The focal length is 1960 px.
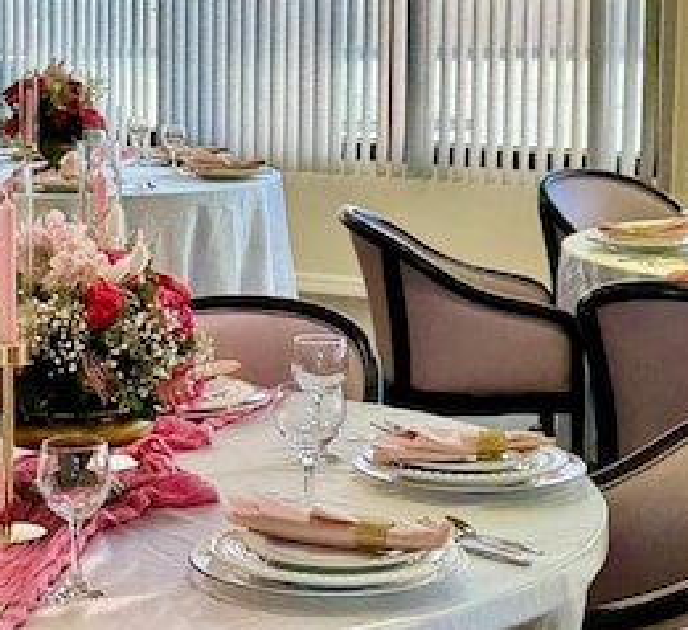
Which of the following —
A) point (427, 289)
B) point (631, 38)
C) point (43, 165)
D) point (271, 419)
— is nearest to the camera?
point (271, 419)

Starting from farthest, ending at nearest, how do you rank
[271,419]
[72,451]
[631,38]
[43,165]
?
[631,38], [43,165], [271,419], [72,451]

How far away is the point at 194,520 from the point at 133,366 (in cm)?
21

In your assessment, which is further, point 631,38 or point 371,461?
point 631,38

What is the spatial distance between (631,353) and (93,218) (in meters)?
1.71

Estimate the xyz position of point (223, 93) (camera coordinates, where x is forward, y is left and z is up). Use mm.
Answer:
(9454, 573, 1044)

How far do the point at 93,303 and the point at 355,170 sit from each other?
6.81 m

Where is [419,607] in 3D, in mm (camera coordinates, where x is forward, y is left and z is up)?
(2096, -81, -314)

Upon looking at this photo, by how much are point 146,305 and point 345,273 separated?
693 cm

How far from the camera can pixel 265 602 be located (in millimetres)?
2105

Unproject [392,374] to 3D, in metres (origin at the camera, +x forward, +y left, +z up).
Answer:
(5.14, -0.13, -0.16)

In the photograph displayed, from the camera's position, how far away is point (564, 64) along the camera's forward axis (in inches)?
335

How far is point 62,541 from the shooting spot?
226cm

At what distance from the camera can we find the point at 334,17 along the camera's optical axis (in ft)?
29.8

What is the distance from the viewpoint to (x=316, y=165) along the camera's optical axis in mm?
9221

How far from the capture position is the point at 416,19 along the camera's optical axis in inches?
350

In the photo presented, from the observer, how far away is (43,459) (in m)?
2.10

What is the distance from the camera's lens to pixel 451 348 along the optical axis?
5.05 meters

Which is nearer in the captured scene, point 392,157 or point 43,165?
point 43,165

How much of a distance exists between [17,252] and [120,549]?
0.38m

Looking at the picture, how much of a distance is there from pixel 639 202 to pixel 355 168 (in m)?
3.03

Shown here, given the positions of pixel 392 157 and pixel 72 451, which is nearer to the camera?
pixel 72 451

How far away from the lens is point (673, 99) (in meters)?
8.04
